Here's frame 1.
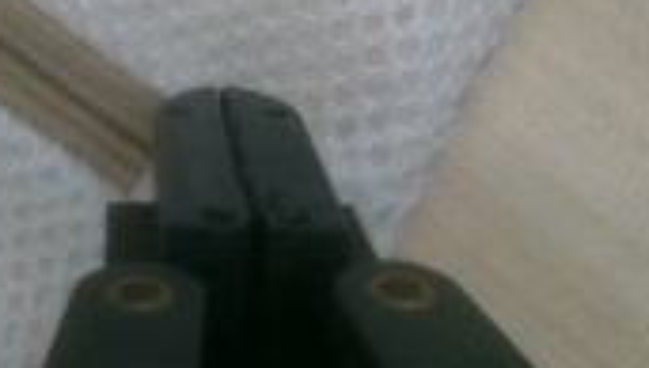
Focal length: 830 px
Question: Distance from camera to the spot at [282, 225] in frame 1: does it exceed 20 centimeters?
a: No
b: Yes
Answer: a

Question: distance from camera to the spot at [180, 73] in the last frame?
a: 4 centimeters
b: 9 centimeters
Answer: b

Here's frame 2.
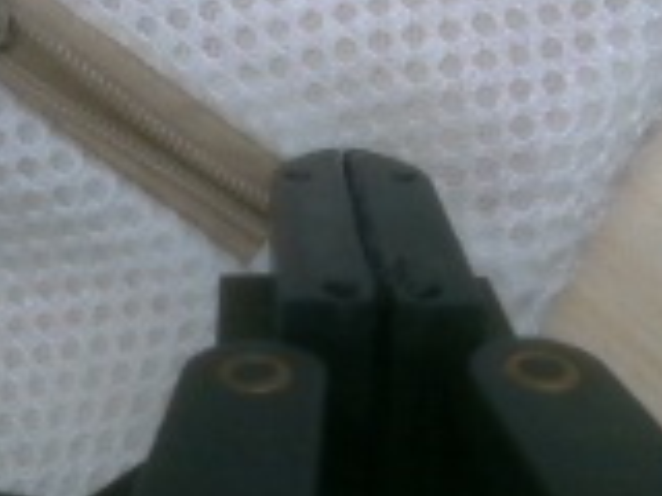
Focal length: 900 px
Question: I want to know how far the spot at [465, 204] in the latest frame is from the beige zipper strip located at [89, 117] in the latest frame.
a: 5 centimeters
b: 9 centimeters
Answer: a

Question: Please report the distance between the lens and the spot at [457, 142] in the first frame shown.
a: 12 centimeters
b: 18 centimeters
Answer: a

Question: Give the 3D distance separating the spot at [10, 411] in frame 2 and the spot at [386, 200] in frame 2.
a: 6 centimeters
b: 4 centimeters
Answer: a

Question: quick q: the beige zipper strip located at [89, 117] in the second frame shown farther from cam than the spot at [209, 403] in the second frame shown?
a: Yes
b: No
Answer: a

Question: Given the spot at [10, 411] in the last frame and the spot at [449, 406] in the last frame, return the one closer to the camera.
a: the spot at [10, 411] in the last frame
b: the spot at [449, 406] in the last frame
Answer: b

